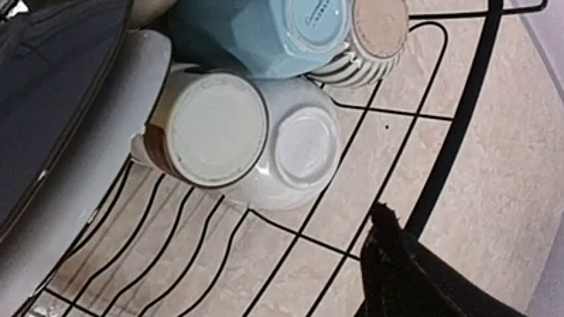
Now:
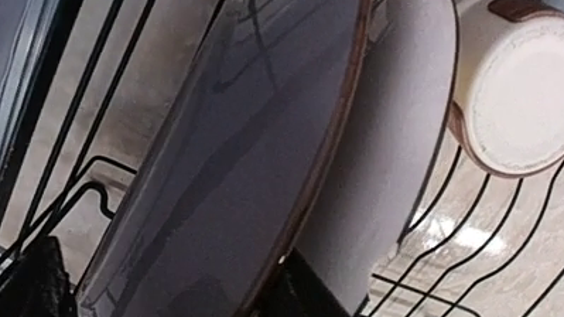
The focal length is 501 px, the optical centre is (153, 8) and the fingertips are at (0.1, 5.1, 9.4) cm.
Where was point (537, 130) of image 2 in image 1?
[219, 153]
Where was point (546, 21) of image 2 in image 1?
[227, 76]
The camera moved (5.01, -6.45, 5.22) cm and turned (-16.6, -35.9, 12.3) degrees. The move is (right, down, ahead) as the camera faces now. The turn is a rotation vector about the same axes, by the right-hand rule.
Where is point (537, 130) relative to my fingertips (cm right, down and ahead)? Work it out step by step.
In image 1: (219, 153)
Lens distortion: too large to triangulate
Depth by eye ≈ 14.9 cm
Right of the camera ≈ 14.8 cm
Down from the camera ≈ 4.7 cm
Offset = (right, down, depth) − fingertips = (14.8, 4.7, 14.9) − (0.1, 5.1, 9.4) = (14.7, -0.4, 5.5) cm
If I closed now, would that point be between the fingertips? no
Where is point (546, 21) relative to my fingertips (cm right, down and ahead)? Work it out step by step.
In image 1: (227, 76)
Lens distortion: large, but it mostly cancels out here
With the camera's turn undone = (227, 76) rotated by (16.6, 35.9, -12.3) degrees = (646, -146)
Parallax in y = -146 − 21 = -167 px
Pixels from centre = -146 − 8 = -154 px
Depth = (focal length × move down − pixels from centre × move ahead) / parallax = (501 × (-6.45) − (-154) × 5.22) / (-167) = (-3231.45 − (-803.88)) / (-167) = -2427.57 / (-167) = 14.5 cm
Right of the camera ≈ 14.5 cm
Down from the camera ≈ 0.5 cm
Offset = (right, down, depth) − fingertips = (14.5, 0.5, 14.5) − (0.1, 5.1, 9.4) = (14.4, -4.6, 5.1) cm
If I closed now, would that point be between the fingertips? no
